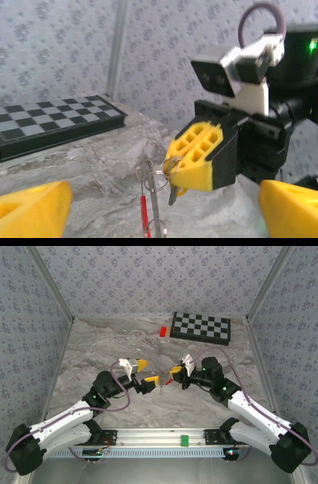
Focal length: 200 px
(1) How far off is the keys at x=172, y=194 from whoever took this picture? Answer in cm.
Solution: The distance between the camera and the keys at x=172, y=194 comes out to 18.4 centimetres.
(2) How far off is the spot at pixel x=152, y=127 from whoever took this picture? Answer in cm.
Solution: The distance between the camera and the spot at pixel x=152, y=127 comes out to 71.6 centimetres.
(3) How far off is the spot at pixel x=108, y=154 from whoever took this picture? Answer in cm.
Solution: The distance between the camera and the spot at pixel x=108, y=154 comes out to 52.1 centimetres.
